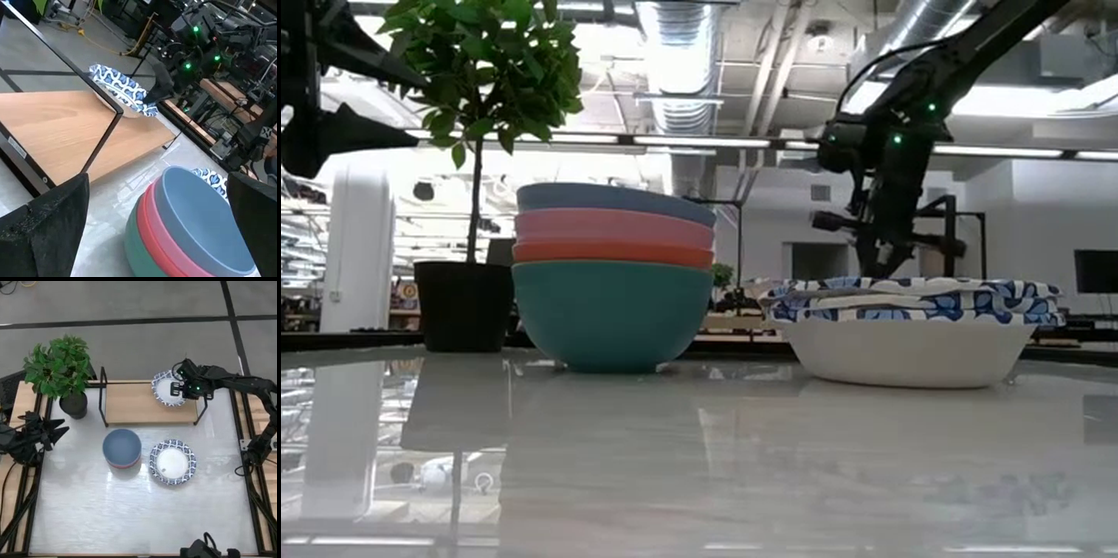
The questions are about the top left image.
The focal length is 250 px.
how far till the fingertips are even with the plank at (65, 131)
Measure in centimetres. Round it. 26 centimetres
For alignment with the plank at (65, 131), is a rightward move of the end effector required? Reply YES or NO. NO
